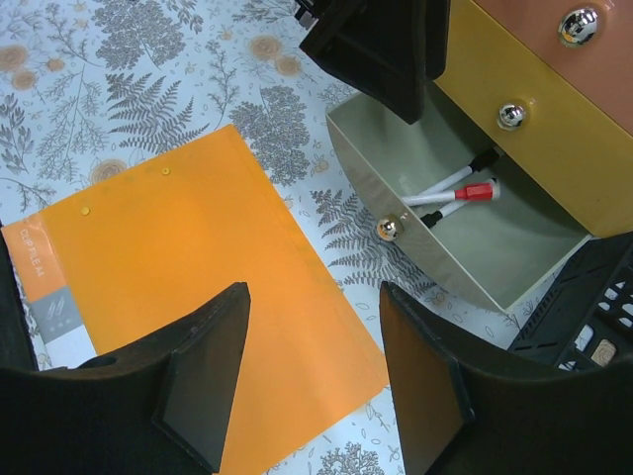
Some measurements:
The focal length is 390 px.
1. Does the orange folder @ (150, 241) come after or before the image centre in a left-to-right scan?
before
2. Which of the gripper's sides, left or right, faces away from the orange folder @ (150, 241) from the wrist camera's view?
right
